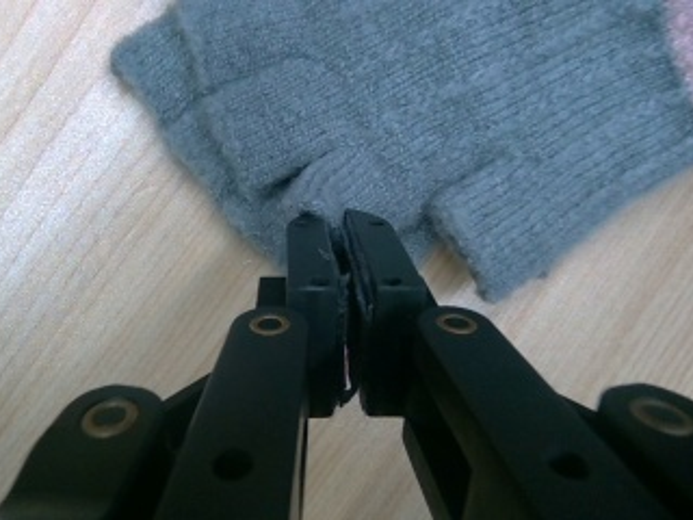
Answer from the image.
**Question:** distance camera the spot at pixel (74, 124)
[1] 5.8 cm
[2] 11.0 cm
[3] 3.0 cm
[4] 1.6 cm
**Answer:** [2]

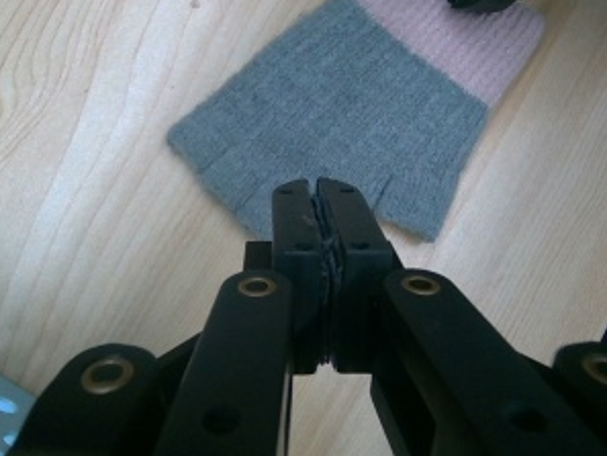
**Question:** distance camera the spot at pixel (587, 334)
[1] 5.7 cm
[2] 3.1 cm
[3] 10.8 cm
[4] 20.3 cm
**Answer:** [4]

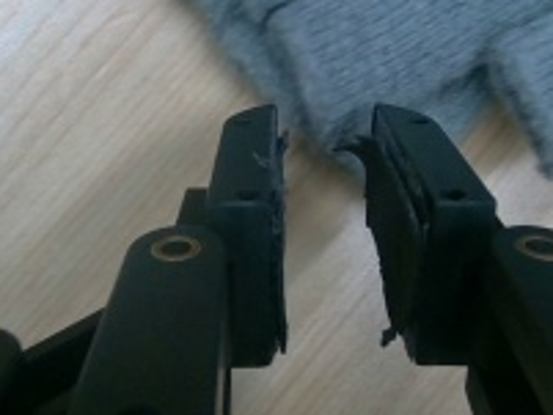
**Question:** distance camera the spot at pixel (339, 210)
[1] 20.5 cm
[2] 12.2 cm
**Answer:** [2]

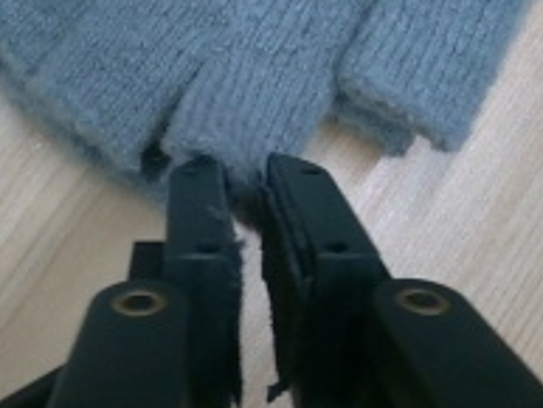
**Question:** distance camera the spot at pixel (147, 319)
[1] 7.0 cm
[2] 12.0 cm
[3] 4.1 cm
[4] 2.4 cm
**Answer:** [1]

